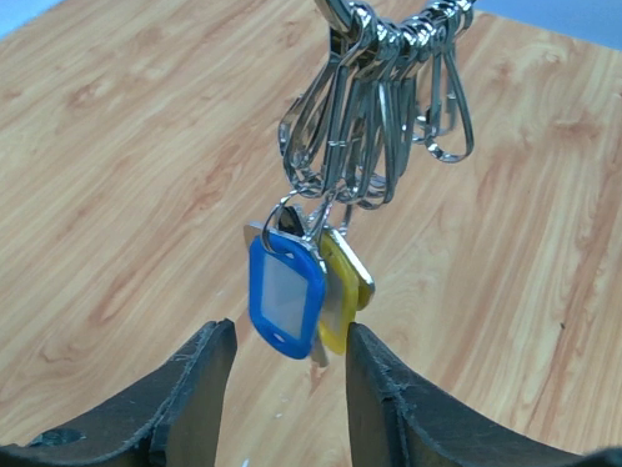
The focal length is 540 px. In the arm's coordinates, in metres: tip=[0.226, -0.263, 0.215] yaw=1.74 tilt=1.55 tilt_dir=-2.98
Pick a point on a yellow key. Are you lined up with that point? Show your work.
Yellow key: pixel (344, 284)
Spot straight below the gripper: (284, 334)
Offset right in the picture: about 0.016 m
Offset up in the picture: about 0.004 m
Picture right, in the arm's axes = (cos(yaw), sin(yaw)) = (cos(1.74), sin(1.74)) = (-0.168, 0.986)
Picture up, in the arm's axes = (-sin(yaw), cos(yaw)) = (-0.986, -0.168)
Move = offset right * picture right + offset up * picture up = 0.016 * (-0.168, 0.986) + 0.004 * (-0.986, -0.168) = (-0.007, 0.015) m
Target = tip + move = (0.226, -0.263) + (-0.007, 0.015) = (0.219, -0.248) m
Length of the move = sqrt((-0.007)^2 + 0.015^2) = 0.017 m
Lined up (within 0.02 m)? 0.017 < 0.02, so yes
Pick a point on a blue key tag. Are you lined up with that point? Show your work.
Blue key tag: pixel (285, 304)
Spot straight below the gripper: (284, 334)
Offset right in the picture: about 0.001 m
Offset up in the picture: about 0.003 m
Picture right, in the arm's axes = (cos(yaw), sin(yaw)) = (cos(1.74), sin(1.74)) = (-0.168, 0.986)
Picture up, in the arm's axes = (-sin(yaw), cos(yaw)) = (-0.986, -0.168)
Move = offset right * picture right + offset up * picture up = 0.001 * (-0.168, 0.986) + 0.003 * (-0.986, -0.168) = (-0.003, 0.000) m
Target = tip + move = (0.226, -0.263) + (-0.003, 0.000) = (0.223, -0.263) m
Length of the move = sqrt((-0.003)^2 + 0.000^2) = 0.003 m
Lined up (within 0.02 m)? 0.003 < 0.02, so yes
